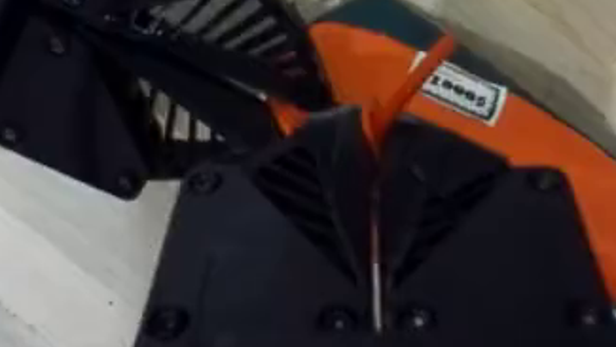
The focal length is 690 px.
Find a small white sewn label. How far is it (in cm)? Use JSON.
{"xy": [457, 88], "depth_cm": 25.3}
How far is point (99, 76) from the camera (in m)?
0.197
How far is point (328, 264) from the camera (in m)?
0.125
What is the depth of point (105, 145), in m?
0.203
